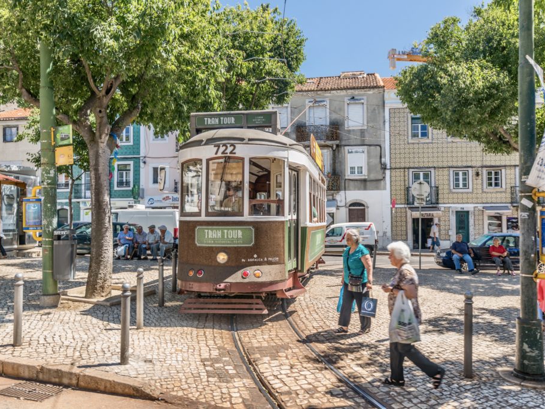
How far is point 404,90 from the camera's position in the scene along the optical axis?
17.6 meters

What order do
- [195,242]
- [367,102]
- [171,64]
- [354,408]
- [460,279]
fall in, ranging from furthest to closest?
1. [367,102]
2. [460,279]
3. [171,64]
4. [195,242]
5. [354,408]

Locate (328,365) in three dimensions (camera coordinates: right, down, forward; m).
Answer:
(0.71, 2.02, 5.95)

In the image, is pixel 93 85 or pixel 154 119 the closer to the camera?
pixel 93 85

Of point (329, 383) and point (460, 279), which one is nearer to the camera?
point (329, 383)

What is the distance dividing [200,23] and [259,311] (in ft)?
21.2

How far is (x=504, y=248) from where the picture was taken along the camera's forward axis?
1597 centimetres

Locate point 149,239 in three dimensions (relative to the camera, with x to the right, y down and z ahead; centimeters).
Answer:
(-482, 136, 1872)

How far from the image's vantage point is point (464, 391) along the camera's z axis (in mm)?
5065

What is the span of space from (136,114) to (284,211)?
4.51 m

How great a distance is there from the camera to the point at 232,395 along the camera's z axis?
5.05 meters

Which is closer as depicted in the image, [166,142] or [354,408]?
[354,408]

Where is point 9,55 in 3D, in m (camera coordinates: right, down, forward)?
(-5.40, -3.06, 9.90)

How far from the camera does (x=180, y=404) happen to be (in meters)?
4.85

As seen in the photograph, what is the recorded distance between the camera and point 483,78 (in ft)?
46.2

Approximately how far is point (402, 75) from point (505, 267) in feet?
26.3

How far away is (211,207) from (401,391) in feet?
14.1

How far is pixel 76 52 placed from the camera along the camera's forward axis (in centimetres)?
872

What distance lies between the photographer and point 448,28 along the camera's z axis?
669 inches

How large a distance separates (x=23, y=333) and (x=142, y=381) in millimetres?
2741

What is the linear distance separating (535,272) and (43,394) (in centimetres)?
551

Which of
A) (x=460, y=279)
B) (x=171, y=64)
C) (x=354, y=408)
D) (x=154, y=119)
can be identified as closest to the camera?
(x=354, y=408)

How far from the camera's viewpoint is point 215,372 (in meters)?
5.73
